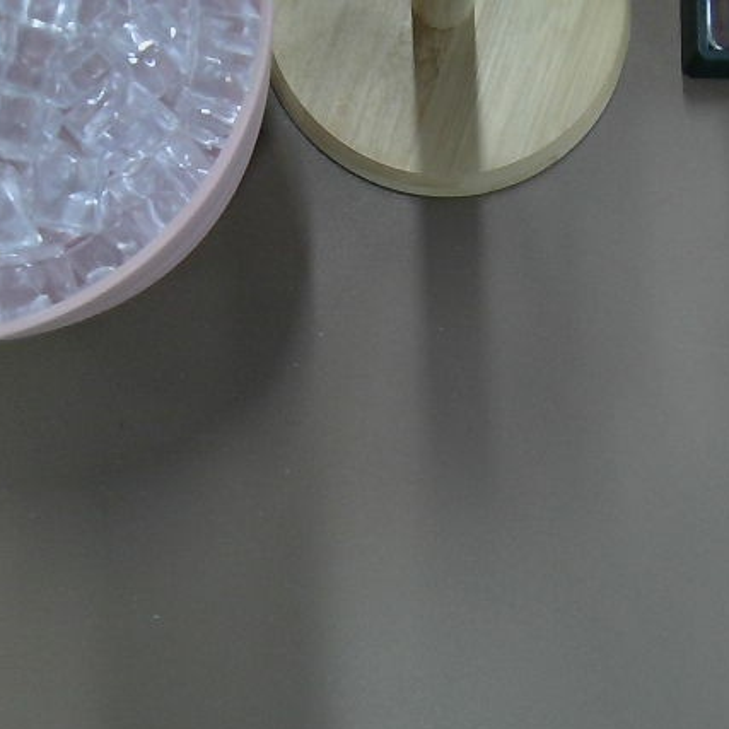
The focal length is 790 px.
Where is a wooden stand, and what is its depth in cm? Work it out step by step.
Pixel: (439, 98)
Opposite edges: (280, 98), (608, 98)
Size in the image = 608 - 280 = 328 px
True size ≈ 13.2 cm
Distance from the camera = focal length × true size / size in the image = 790 × 13.2 / 328 = 31.8 cm
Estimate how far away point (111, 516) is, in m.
0.311
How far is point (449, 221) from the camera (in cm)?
32.2
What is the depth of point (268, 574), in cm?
31.3
